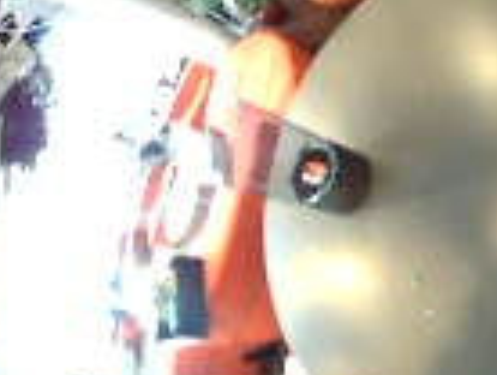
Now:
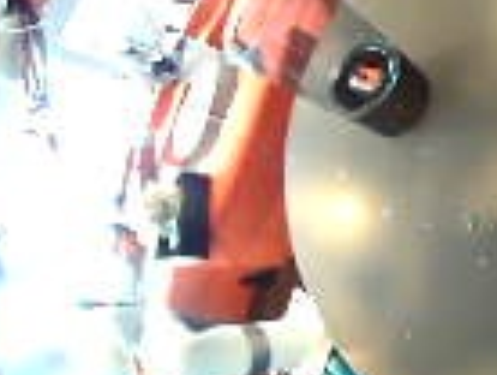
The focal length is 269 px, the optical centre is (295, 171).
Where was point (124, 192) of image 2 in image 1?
[119, 276]
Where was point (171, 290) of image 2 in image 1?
[173, 370]
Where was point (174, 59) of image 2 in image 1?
[161, 142]
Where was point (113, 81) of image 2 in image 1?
[103, 165]
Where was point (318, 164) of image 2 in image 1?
[292, 243]
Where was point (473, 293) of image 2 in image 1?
[428, 340]
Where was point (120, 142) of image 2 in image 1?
[113, 226]
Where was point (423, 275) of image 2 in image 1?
[385, 331]
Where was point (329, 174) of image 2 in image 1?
[302, 252]
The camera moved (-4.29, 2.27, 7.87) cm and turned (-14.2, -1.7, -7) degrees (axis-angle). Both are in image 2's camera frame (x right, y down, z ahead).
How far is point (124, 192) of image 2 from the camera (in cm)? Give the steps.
Same point in image 1: (119, 276)
Lens distortion: too large to triangulate
Estimated depth ~ 403.1 cm
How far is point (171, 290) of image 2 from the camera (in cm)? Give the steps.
Same point in image 1: (173, 370)
Lens distortion: too large to triangulate
Estimated depth ~ 136.3 cm
